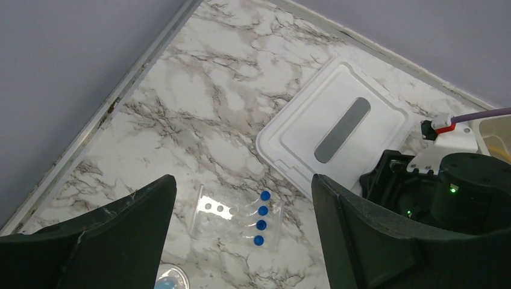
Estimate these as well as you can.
- How far in front of the tool tip does the lid at (x=343, y=121) sit along the approach axis, ignoring sideways offset?
- 271 mm
- In this wrist-cam shot, is the lid at (x=343, y=121) right of the fingers?
- yes
